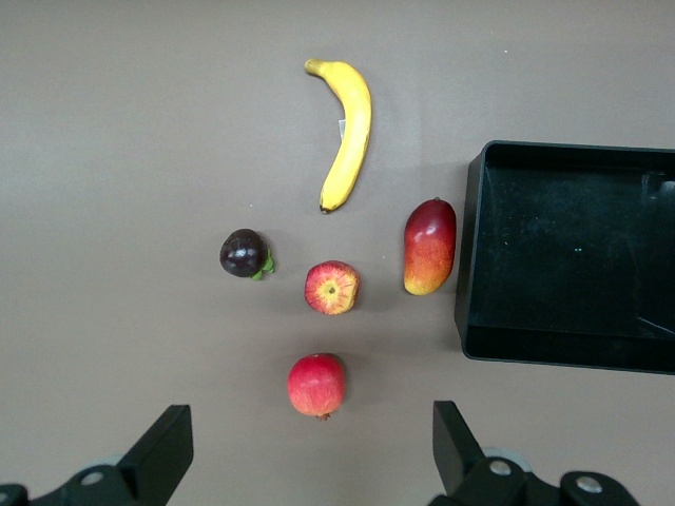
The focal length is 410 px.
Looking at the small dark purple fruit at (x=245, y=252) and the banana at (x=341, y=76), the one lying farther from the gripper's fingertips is the banana.
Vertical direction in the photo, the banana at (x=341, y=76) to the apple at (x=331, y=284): down.
